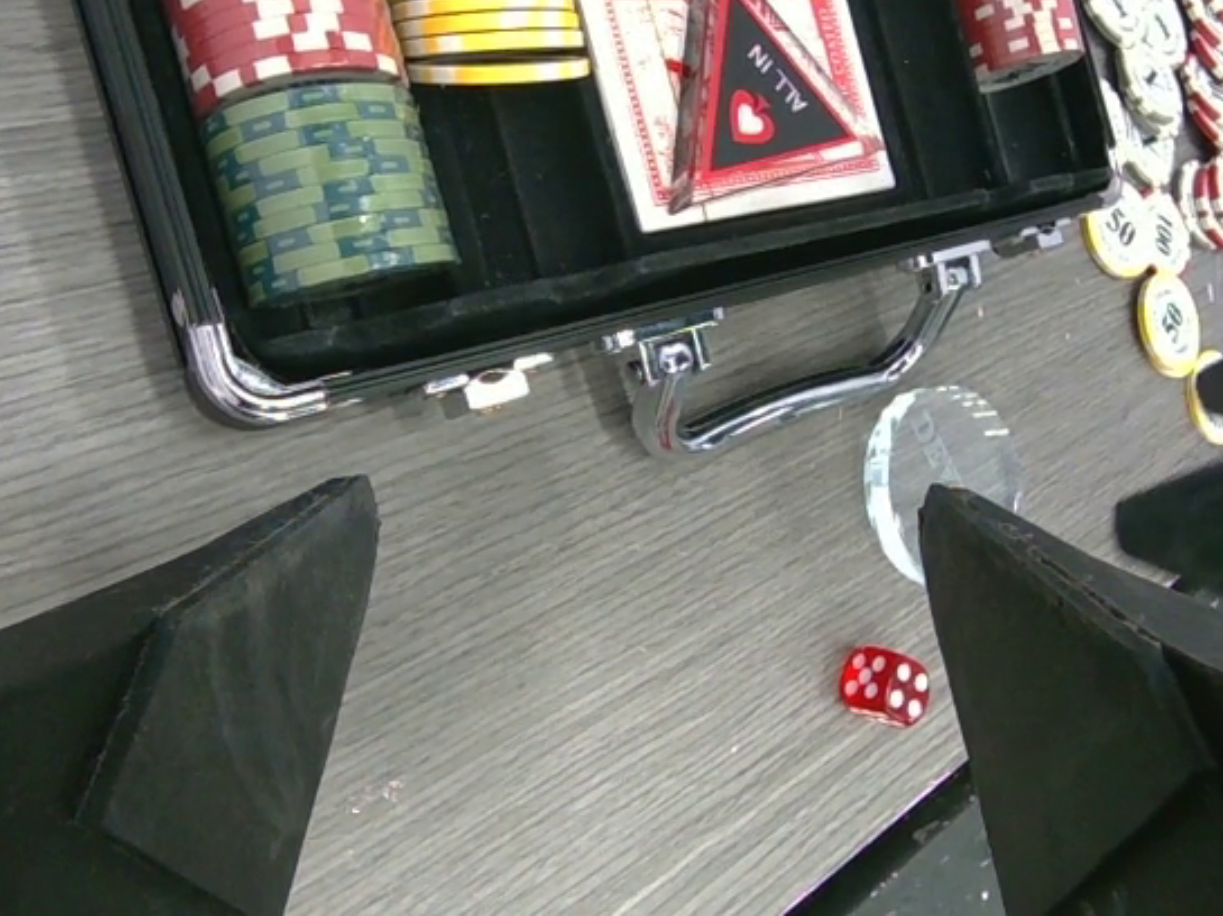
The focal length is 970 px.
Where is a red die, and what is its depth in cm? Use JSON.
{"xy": [883, 679], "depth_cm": 27.1}
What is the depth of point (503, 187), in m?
0.229
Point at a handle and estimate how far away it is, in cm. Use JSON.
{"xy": [672, 360], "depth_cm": 22.1}
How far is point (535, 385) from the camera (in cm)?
23.6
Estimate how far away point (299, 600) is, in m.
0.117
